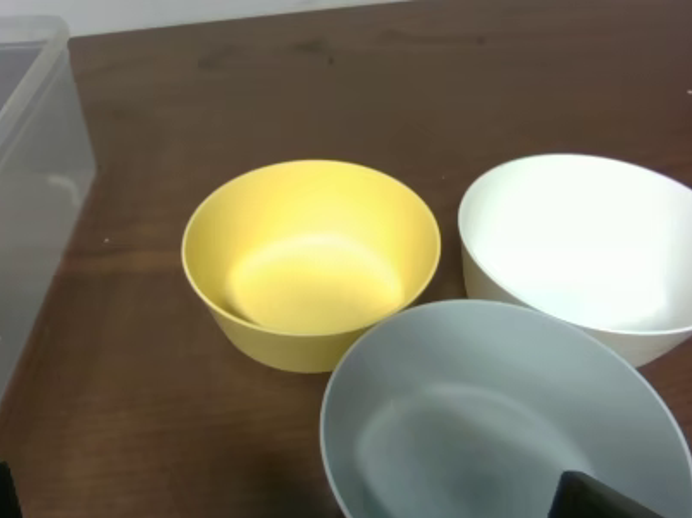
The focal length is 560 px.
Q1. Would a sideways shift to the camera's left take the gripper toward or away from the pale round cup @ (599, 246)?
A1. Away from

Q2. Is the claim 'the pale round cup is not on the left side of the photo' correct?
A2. Yes

